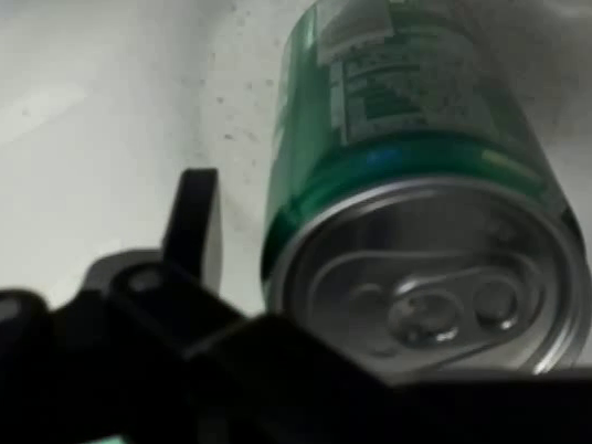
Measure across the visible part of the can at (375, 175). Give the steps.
Actual span ≈ 5.0 cm
Edge pixels: (270, 180), (550, 167)
Apparent span = sqrt((550 - 270)^2 + (180 - 167)^2) = 280 px
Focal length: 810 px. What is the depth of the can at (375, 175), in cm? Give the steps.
Distance from the camera = focal length * actual span / apparent span = 810 * 5.0 / 280 = 14.5 cm
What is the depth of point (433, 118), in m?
0.141
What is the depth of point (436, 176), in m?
0.130
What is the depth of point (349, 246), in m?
0.135
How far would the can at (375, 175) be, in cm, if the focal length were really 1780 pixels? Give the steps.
Distance from the camera = focal length * actual span / apparent span = 1780 * 5.0 / 280 = 31.8 cm
